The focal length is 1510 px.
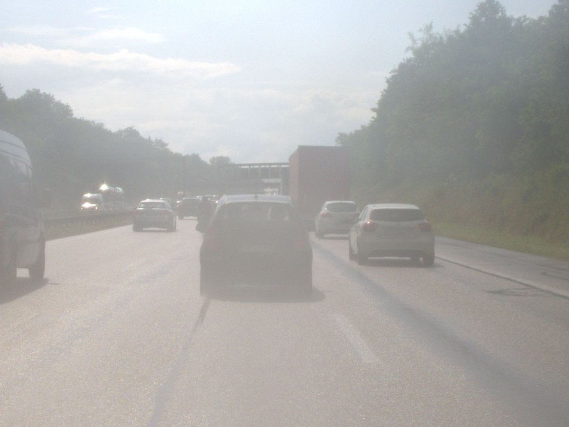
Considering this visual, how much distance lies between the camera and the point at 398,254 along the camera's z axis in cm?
3469

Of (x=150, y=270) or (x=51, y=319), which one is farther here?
(x=150, y=270)

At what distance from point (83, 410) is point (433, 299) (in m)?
12.8

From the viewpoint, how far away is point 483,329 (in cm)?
1750

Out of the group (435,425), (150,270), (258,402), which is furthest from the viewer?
(150,270)

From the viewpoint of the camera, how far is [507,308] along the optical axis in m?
20.5

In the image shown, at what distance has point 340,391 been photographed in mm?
11832

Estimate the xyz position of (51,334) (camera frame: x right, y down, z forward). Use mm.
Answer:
(-2547, 1317, 16495)

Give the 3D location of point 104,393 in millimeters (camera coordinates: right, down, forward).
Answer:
(-1384, 1377, 11660)

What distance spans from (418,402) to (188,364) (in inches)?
127

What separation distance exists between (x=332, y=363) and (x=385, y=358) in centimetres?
59

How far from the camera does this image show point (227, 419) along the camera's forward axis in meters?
10.2

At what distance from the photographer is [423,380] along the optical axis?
41.6 feet

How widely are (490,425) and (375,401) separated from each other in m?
1.30

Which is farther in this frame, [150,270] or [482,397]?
[150,270]

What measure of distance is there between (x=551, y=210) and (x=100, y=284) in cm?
3908

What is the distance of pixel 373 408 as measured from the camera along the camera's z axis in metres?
10.8

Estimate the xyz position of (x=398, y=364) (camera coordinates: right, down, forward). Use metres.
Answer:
(1.03, 1.36, 13.76)

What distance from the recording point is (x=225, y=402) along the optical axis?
443 inches

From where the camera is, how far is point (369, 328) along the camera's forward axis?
1754 centimetres

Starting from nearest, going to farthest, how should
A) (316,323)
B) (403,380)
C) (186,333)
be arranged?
(403,380) → (186,333) → (316,323)

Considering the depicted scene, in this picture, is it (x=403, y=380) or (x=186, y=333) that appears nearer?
(x=403, y=380)

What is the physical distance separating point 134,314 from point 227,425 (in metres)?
9.34
